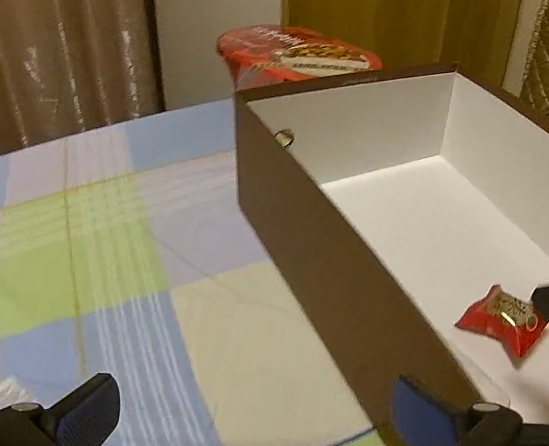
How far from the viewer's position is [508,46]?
832 millimetres

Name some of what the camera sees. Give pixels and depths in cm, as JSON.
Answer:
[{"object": "checked tablecloth", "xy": [54, 262], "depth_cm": 39.1}]

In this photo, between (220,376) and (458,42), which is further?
(458,42)

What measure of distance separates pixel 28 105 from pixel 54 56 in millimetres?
172

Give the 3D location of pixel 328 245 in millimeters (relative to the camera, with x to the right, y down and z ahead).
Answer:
(31, 13, 286)

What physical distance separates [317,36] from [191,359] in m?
0.403

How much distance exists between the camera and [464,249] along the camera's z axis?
41.1 centimetres

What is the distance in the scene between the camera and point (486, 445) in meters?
0.078

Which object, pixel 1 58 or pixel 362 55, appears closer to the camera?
pixel 362 55

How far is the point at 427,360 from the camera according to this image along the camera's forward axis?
0.693ft

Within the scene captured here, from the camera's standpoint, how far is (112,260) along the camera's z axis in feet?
1.295

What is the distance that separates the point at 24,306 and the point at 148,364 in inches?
4.78

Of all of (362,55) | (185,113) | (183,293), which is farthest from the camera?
(185,113)

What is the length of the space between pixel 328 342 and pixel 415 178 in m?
0.233

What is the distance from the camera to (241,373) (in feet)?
1.042

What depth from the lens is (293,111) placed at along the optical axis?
1.347 ft

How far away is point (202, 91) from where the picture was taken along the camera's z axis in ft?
3.519

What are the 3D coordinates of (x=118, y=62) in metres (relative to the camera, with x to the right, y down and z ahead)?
(-0.441, -0.466, 1.322)
